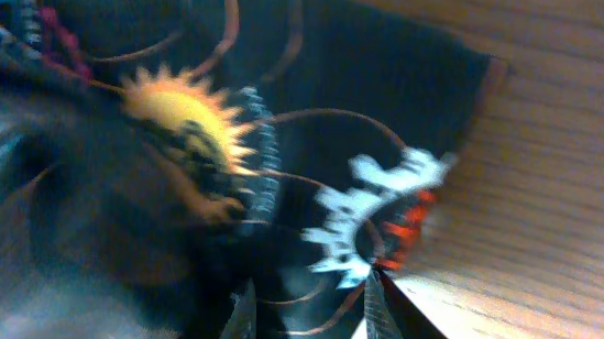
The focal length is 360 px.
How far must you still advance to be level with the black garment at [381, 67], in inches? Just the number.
0.4
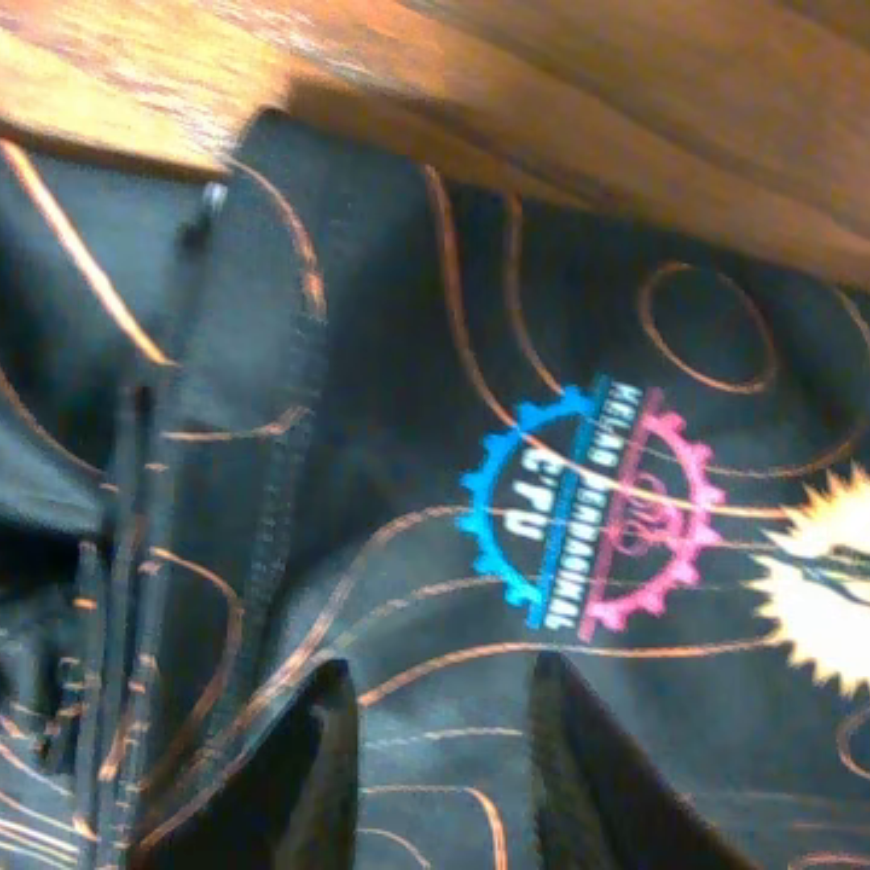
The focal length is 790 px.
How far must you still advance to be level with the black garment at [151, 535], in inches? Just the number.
1.5
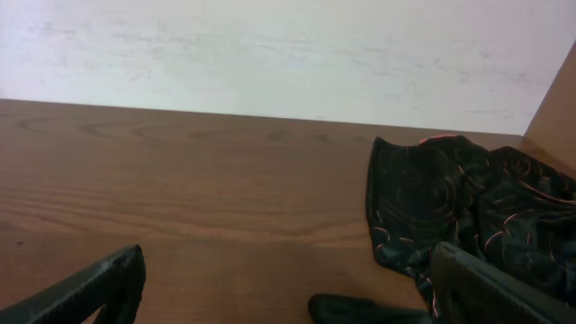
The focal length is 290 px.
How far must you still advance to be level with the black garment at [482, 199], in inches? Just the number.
9.7
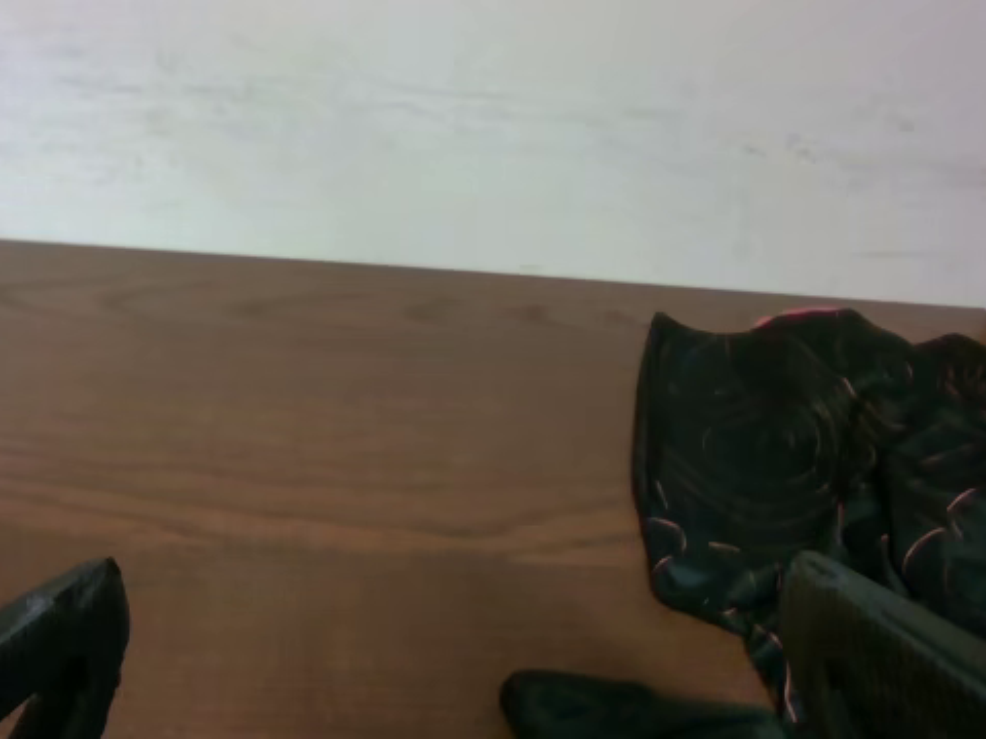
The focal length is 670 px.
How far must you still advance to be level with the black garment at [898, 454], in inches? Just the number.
9.7
